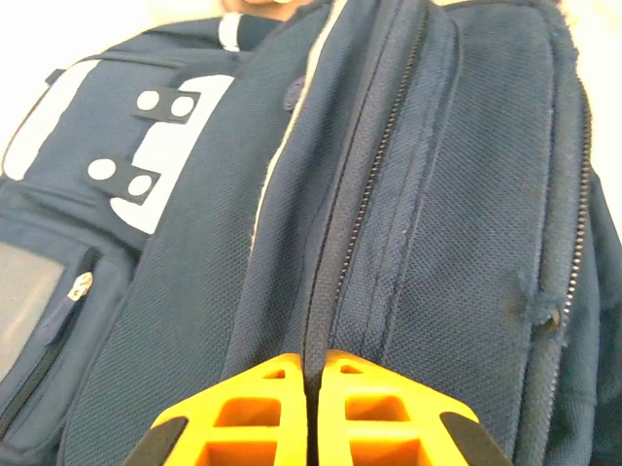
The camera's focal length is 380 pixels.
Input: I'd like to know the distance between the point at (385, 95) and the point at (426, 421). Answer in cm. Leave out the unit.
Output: 7.4
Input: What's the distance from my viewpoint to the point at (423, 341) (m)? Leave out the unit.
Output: 0.091
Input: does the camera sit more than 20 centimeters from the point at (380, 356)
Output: No
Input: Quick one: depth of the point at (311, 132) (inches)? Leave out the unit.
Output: 4.2
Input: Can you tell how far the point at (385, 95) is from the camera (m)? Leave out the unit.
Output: 0.095
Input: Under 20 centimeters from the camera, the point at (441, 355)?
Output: Yes
